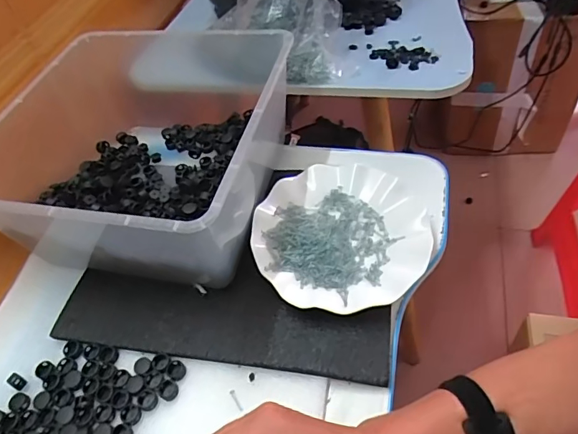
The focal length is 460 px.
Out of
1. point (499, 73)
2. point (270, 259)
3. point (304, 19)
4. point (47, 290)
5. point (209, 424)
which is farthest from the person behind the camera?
point (499, 73)

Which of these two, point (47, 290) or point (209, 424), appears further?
point (47, 290)

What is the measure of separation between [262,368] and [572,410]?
246mm

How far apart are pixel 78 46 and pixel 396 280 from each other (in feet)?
1.59

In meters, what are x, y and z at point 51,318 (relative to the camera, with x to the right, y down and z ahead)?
(-0.256, 0.109, 0.497)

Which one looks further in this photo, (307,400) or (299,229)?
(299,229)

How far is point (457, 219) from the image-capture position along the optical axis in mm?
1323

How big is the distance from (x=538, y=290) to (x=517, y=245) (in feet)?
0.42

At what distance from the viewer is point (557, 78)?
1.13m

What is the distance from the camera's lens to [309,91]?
24.01 inches

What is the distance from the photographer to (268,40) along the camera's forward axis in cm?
55.4

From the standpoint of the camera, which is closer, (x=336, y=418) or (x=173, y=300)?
(x=336, y=418)

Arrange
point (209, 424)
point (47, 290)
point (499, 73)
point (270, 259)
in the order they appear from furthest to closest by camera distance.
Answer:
point (499, 73)
point (47, 290)
point (270, 259)
point (209, 424)

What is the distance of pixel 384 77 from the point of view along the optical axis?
60.9 centimetres

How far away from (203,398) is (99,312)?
0.15 metres

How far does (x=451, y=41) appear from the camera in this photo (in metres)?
0.62

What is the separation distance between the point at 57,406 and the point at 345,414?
0.27 m

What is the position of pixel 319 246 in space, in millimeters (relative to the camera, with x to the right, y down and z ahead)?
(32, 31, 487)

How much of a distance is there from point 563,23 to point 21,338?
46.91 inches

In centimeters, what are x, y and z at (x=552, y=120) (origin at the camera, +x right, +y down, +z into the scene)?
(73.1, -26.9, 128.1)

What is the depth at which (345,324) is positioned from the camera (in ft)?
1.46

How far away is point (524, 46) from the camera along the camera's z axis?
3.471ft

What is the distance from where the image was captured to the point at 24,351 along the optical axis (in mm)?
478
